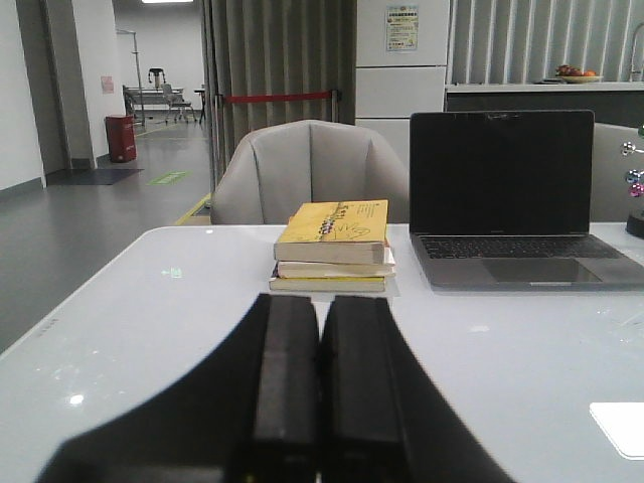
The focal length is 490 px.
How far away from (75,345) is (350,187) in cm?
76.2

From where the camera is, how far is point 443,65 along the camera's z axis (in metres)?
2.956

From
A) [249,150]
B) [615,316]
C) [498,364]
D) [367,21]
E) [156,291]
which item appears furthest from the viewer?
[367,21]

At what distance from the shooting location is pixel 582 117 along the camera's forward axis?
807 mm

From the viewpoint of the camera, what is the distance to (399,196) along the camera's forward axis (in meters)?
1.110

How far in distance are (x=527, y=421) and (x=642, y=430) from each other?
87 millimetres

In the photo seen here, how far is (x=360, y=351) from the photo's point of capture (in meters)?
0.092

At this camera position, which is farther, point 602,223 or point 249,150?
point 249,150

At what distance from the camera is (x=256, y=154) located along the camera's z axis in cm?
114.4

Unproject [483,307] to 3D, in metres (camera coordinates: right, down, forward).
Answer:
(0.195, 0.107, 0.601)

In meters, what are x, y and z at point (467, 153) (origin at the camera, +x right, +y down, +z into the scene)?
(0.238, -0.108, 0.816)

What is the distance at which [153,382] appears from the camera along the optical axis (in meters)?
0.464

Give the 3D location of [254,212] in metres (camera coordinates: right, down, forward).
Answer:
(-0.158, -0.015, 1.129)

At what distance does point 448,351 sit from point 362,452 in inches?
18.41

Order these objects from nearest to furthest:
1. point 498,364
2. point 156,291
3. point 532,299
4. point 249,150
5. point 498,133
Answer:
point 498,364 < point 532,299 < point 156,291 < point 498,133 < point 249,150

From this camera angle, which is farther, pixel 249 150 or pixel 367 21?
pixel 367 21

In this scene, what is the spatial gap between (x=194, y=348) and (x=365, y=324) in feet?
1.500

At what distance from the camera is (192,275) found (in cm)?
71.0

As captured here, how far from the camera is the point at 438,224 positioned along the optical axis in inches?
32.77

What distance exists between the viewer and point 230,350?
3.60 inches

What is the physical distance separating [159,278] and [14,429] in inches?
12.13

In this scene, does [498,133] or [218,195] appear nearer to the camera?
[498,133]

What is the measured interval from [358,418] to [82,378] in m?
0.478
